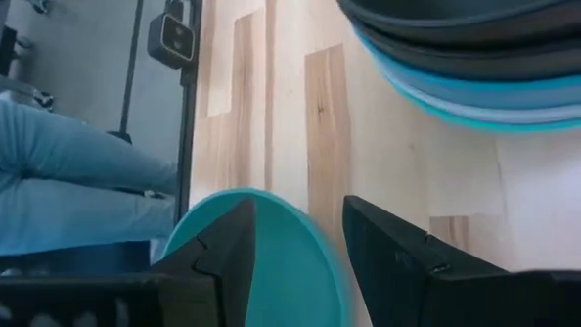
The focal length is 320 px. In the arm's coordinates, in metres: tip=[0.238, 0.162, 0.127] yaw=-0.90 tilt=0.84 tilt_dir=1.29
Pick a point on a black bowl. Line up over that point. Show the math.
Black bowl: pixel (543, 8)
Going straight down, the gripper lands at: (392, 227)
Error right in the image ≈ 0.073 m
Error up in the image ≈ 0.045 m
Image right, in the arm's axes = (cos(yaw), sin(yaw)) = (cos(-0.90), sin(-0.90)) = (0.622, -0.783)
Image up, in the arm's axes = (-sin(yaw), cos(yaw)) = (0.783, 0.622)
Move = error right × image right + error up × image up = 0.073 × (0.622, -0.783) + 0.045 × (0.783, 0.622) = (0.081, -0.029) m
New position = tip + move = (0.238, 0.162) + (0.081, -0.029) = (0.319, 0.133) m
Length of the move = √(0.081² + (-0.029)²) = 0.086 m
Already lined up (within 0.02 m)? 0.086 ≥ 0.02, so no
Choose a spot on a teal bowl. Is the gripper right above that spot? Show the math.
Teal bowl: pixel (301, 296)
Going straight down, the gripper lands at: (392, 227)
Error right in the image ≈ -0.071 m
Error up in the image ≈ -0.049 m
Image right, in the arm's axes = (cos(yaw), sin(yaw)) = (cos(-0.90), sin(-0.90)) = (0.622, -0.783)
Image up, in the arm's axes = (-sin(yaw), cos(yaw)) = (0.783, 0.622)
Move = error right × image right + error up × image up = -0.071 × (0.622, -0.783) + (-0.049) × (0.783, 0.622) = (-0.083, 0.025) m
New position = tip + move = (0.238, 0.162) + (-0.083, 0.025) = (0.155, 0.187) m
Length of the move = √((-0.083)² + 0.025²) = 0.087 m
Lined up (within 0.02 m)? 0.087 ≥ 0.02, so no
